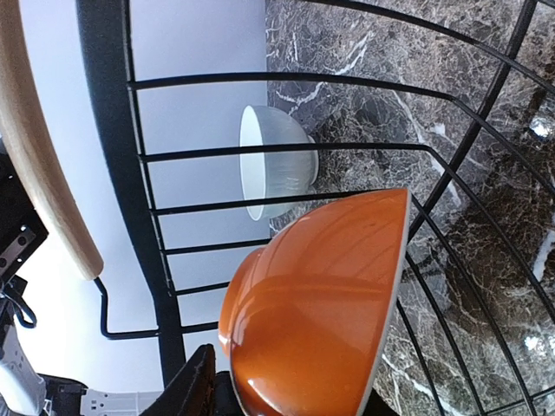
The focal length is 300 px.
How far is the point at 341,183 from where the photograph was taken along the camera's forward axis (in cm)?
25.3

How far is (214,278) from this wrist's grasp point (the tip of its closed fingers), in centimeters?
49.2

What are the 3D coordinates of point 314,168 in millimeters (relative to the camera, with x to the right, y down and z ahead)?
(44, -39, 288)

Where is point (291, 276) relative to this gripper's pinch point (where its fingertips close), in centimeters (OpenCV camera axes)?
(0.6, -3.3, -1.3)

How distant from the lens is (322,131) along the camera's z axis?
0.276 metres

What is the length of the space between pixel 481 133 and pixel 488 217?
39 millimetres

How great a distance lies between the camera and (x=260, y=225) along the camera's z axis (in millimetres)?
560

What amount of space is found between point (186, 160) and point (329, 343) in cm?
46.9

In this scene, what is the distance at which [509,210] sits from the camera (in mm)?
100

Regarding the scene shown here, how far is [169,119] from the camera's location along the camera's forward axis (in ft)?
1.537

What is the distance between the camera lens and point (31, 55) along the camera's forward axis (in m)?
0.363

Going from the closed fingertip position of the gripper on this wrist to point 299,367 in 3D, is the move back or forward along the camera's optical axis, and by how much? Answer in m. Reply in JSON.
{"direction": "back", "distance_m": 0.027}

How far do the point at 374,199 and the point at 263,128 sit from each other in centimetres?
17.7

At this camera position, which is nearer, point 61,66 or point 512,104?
point 512,104

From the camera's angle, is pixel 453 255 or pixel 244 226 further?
pixel 244 226

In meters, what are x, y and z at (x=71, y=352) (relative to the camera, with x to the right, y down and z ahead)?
(-0.453, 0.329, 0.521)

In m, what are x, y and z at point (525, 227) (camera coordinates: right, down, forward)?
(0.107, 0.008, 0.092)

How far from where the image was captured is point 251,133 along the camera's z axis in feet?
1.067

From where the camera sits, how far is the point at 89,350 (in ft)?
1.748

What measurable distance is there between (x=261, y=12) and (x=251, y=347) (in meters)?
0.549

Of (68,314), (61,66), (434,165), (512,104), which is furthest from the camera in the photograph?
(68,314)

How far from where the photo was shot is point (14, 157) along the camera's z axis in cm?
8.2

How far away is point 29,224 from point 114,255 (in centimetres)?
38.2

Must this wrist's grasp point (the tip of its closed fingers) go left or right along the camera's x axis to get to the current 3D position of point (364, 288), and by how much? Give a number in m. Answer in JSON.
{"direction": "right", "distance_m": 0.023}

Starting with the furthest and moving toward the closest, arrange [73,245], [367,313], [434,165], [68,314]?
[68,314] > [434,165] > [73,245] > [367,313]

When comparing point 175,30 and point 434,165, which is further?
point 175,30

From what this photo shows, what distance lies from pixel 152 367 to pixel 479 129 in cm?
72.1
